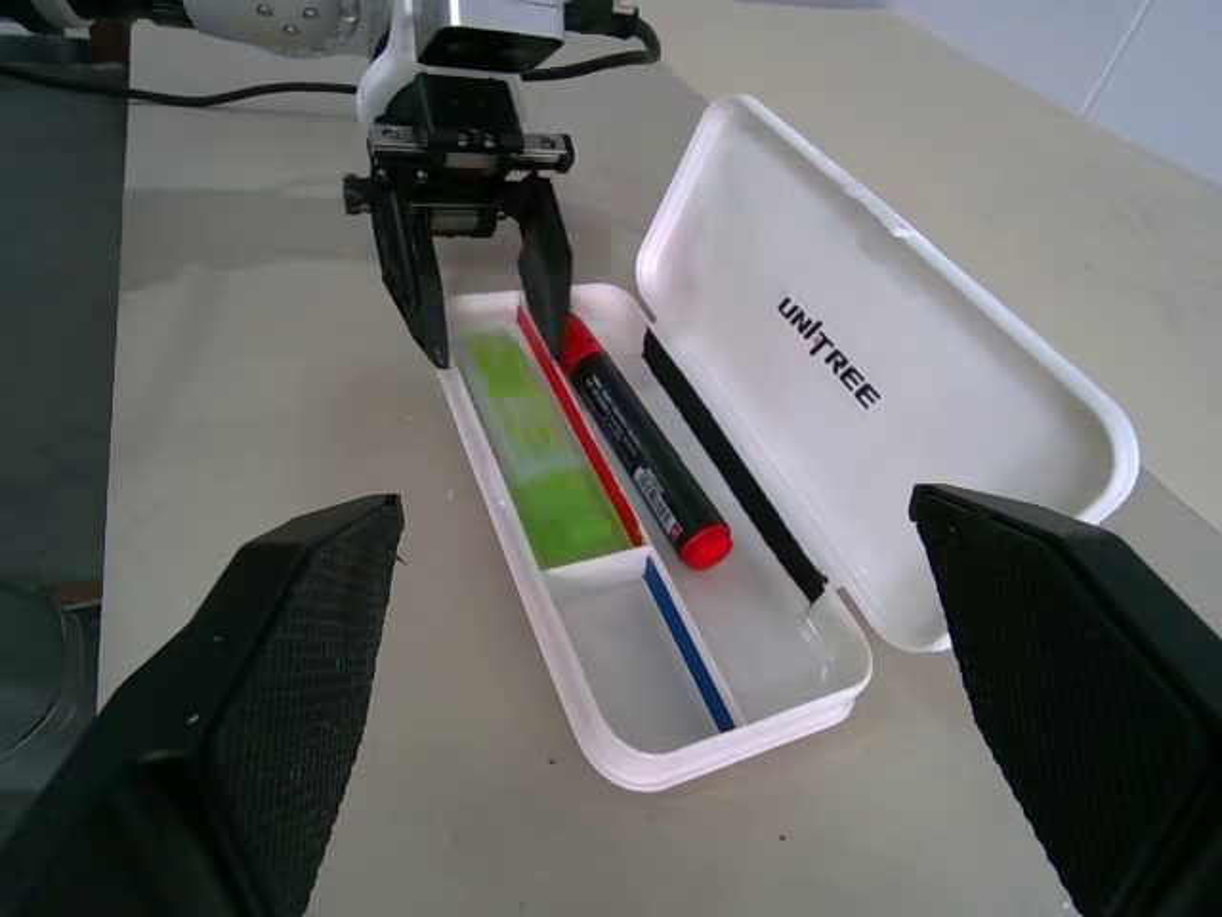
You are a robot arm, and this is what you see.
The true width of the green highlighter is 2.7 cm.
The vector from the red marker at <680, 507> to the green highlighter at <566, 511> has a length of 3.7 cm.
For the red marker, the width is 1.7 cm.
From the viewpoint of this photo, the dark logo is 24.8 cm away.
